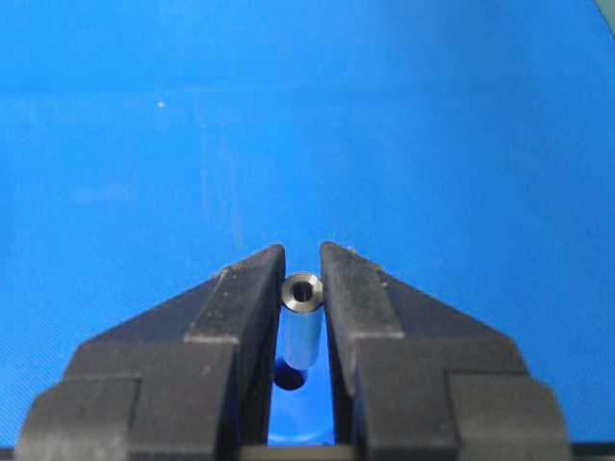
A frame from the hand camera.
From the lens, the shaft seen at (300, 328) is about 15 cm away.
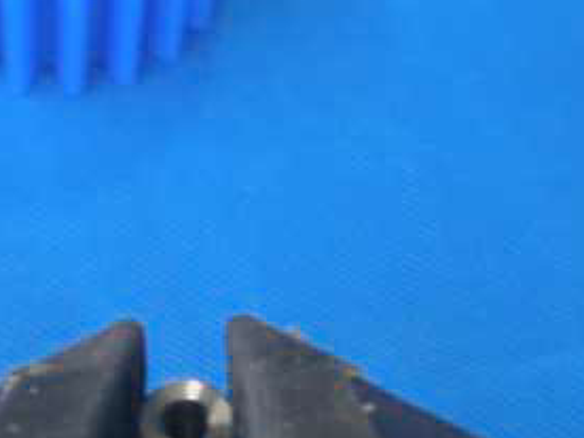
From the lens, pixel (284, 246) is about 23 cm away.
